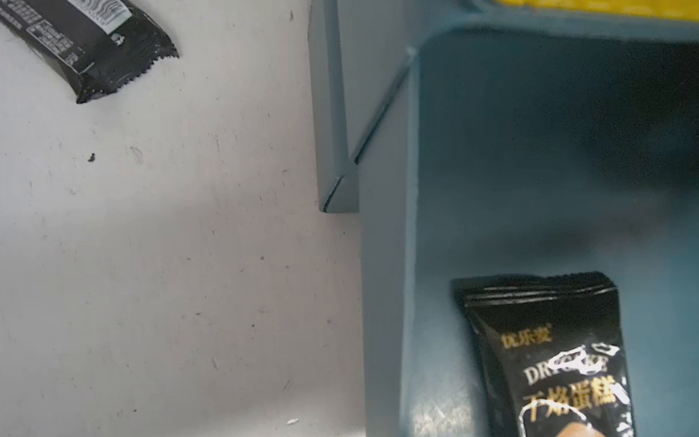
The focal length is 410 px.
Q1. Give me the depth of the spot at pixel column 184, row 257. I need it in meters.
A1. 0.187 metres

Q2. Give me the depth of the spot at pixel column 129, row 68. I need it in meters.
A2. 0.183 metres

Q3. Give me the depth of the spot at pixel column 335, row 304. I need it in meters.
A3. 0.200 metres

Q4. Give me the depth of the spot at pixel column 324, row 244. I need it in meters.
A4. 0.203 metres

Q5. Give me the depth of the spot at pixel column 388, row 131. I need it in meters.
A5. 0.076 metres

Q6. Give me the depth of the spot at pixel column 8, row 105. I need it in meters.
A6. 0.179 metres

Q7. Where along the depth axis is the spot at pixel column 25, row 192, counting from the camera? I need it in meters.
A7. 0.175 metres

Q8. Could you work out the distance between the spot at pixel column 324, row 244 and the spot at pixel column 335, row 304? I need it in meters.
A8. 0.028 metres

